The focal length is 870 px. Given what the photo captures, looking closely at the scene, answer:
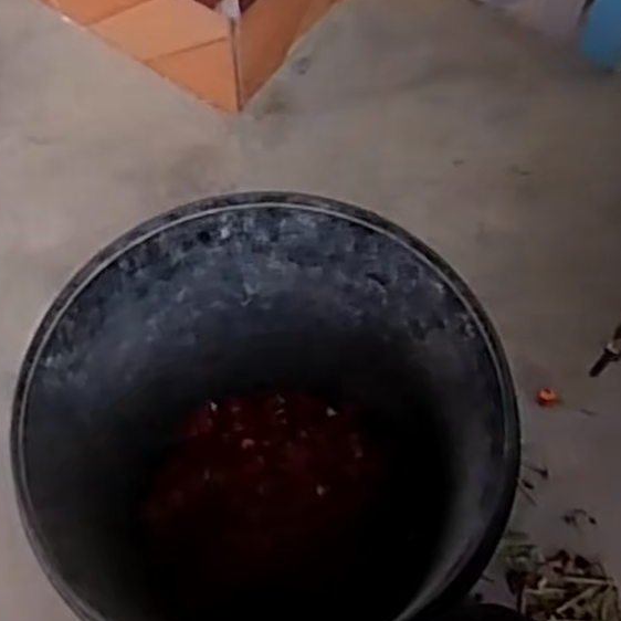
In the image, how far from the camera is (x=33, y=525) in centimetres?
49.4

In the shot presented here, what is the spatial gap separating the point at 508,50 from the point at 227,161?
1.213ft

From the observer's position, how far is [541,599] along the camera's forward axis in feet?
2.72

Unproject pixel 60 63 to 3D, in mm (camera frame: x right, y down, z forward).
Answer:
(-303, -299, 1039)

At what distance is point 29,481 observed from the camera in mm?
510

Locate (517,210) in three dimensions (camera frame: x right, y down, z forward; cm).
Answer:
(23.5, -11.3, 100.1)

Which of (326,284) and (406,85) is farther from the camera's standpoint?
(406,85)

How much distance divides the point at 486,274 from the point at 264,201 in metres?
0.47

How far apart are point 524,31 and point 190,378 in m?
0.60

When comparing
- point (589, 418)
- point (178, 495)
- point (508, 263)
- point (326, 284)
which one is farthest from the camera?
point (508, 263)

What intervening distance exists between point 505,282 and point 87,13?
1.965ft

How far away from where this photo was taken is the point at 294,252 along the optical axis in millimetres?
637

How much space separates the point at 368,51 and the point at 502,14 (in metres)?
0.17

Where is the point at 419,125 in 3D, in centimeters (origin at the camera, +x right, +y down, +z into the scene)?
(12.6, -21.5, 102.0)

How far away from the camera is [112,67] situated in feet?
3.43

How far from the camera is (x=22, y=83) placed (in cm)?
103.1

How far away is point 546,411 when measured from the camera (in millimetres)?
899

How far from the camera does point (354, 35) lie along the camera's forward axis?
1.06m

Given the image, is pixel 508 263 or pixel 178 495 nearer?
pixel 178 495

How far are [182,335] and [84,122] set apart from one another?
418 millimetres

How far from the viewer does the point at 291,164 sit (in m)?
1.01

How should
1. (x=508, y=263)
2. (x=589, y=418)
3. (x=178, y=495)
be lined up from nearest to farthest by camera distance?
(x=178, y=495) → (x=589, y=418) → (x=508, y=263)
